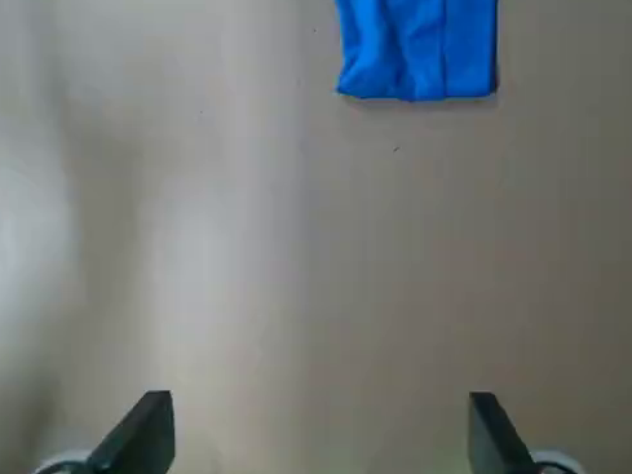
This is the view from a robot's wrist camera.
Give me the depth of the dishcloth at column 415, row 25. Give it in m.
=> I'd say 0.518 metres.
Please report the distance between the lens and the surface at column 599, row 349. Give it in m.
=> It's roughly 0.606 metres from the lens.
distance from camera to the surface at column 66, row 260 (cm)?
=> Around 63.7 centimetres.
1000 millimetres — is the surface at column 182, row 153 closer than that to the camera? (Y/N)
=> Y
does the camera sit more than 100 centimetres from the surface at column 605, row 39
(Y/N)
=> N
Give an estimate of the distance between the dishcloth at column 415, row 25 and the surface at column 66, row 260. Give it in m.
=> Roughly 0.498 metres.
